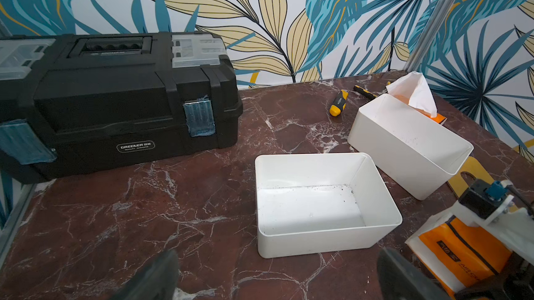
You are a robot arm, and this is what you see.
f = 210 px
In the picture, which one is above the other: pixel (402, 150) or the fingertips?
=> pixel (402, 150)
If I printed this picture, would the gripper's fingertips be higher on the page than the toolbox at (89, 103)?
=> no
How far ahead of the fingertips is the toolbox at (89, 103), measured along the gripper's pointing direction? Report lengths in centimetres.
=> 24.0
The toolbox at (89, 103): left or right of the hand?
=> left
